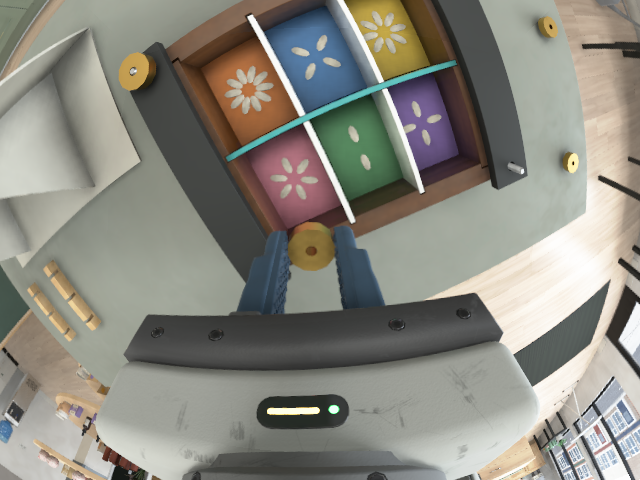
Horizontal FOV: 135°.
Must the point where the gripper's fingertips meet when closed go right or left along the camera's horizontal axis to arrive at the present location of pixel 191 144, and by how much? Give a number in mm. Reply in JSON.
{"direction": "left", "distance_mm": 87}

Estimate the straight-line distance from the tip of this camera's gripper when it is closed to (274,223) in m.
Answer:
0.07

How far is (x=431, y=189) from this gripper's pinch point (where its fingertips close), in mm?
112

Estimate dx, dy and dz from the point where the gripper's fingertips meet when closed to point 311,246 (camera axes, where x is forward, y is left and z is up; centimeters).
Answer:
(0.3, 0.0, -0.2)

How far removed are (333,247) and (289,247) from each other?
25 mm

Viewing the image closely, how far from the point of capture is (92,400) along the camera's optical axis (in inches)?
85.90

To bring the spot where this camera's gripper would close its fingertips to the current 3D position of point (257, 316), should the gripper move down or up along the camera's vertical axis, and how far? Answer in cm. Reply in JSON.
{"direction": "down", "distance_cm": 2.1}

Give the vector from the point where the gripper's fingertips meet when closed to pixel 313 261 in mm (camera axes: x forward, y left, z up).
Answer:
(-5, -1, -11)

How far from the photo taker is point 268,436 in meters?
0.04

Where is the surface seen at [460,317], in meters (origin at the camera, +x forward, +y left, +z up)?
(0.068, -0.040, -0.022)

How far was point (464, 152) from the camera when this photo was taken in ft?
0.70

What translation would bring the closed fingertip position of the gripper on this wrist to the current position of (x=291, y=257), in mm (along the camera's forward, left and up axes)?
(-7, 11, -8)

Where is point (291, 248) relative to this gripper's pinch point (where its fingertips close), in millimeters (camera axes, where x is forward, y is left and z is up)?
(-10, 11, -3)

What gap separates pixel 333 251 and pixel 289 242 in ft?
0.09

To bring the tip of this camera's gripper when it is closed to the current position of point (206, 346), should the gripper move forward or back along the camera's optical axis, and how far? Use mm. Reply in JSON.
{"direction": "back", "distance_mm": 98}

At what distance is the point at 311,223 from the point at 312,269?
0.090 feet

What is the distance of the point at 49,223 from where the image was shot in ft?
0.86

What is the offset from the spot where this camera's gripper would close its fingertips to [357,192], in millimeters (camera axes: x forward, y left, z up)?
(76, -39, 45)

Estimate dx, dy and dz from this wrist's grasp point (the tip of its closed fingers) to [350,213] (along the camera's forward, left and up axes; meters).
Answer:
(0.047, -0.029, 0.023)

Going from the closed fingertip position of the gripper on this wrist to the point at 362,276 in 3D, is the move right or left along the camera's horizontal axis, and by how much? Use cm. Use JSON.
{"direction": "right", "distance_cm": 2.3}
